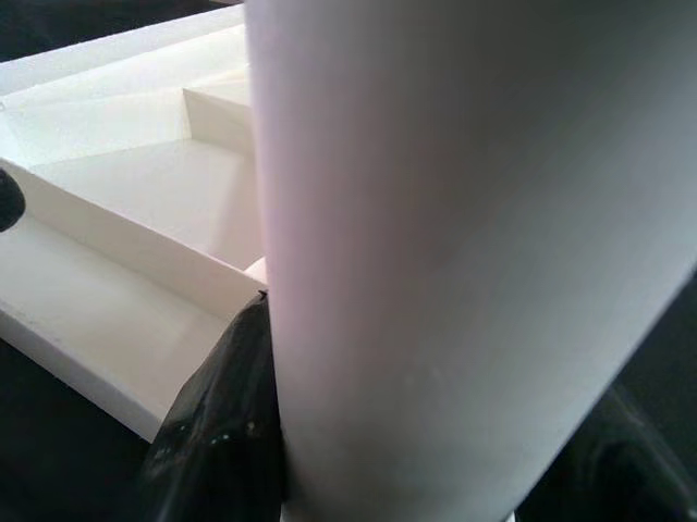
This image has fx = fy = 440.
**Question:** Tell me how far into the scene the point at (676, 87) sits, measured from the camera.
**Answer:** Roughly 4 cm from the viewpoint.

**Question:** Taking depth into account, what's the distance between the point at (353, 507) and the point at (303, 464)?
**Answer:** Around 1 cm.

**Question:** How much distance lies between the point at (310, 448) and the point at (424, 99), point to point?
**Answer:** ~5 cm

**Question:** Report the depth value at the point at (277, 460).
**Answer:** Somewhere near 6 cm.

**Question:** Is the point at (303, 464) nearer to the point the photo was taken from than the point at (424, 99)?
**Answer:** nope

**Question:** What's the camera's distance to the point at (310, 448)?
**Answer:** That's 6 cm.

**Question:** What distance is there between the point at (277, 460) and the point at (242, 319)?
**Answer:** Approximately 2 cm.

